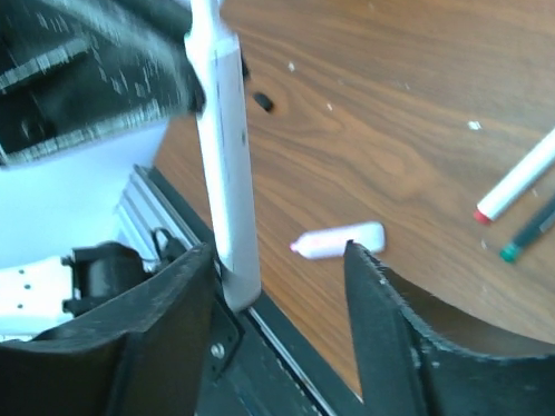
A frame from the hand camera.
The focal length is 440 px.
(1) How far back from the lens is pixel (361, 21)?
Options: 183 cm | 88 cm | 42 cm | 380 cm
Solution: 42 cm
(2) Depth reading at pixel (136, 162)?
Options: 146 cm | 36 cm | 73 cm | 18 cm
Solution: 73 cm
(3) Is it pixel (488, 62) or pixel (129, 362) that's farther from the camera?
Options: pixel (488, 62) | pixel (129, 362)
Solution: pixel (488, 62)
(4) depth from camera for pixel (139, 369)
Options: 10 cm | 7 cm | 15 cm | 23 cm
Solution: 7 cm
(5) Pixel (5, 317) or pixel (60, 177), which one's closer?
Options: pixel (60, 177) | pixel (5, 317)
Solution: pixel (5, 317)
